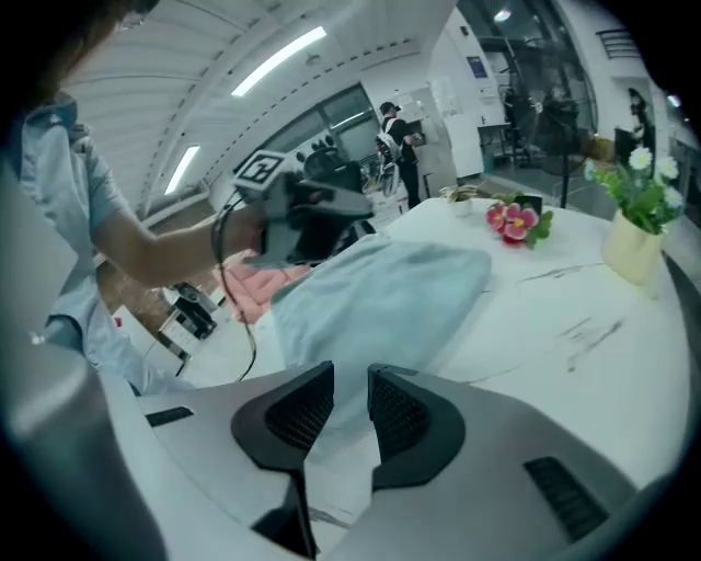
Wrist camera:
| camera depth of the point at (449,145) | 190 cm |
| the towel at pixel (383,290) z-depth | 26 cm |
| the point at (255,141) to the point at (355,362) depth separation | 247 cm |
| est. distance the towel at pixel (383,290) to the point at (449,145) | 311 cm |
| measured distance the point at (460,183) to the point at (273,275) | 309 cm |
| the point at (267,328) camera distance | 34 cm |
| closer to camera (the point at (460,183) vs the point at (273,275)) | the point at (273,275) |
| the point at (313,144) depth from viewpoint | 281 cm |
